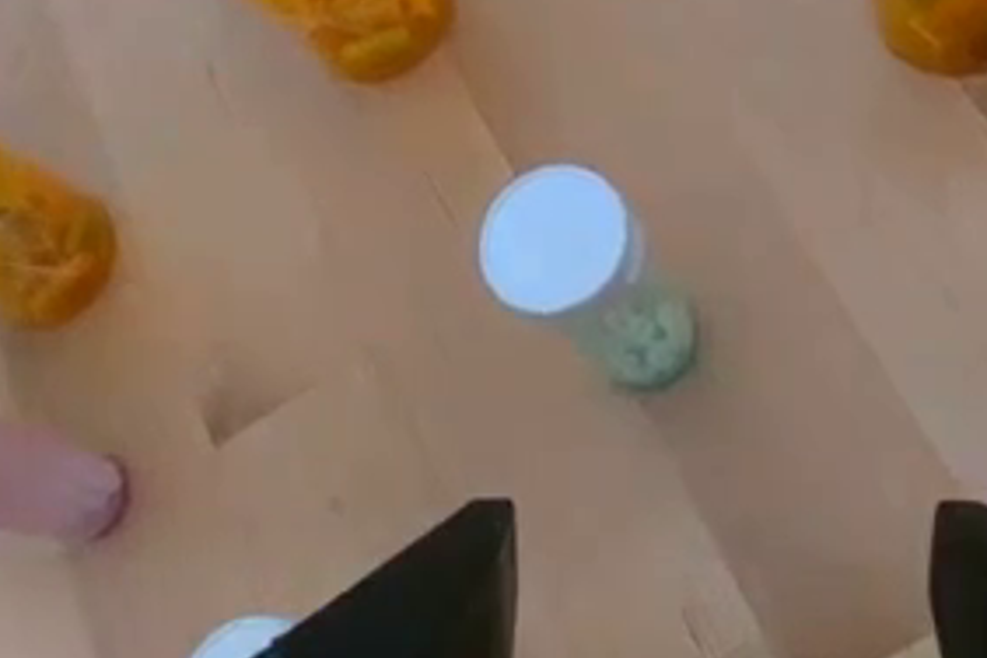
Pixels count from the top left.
Q1. Find the depth of the bottle at pixel (568, 271). Roughly is fine.
A1. 7 inches

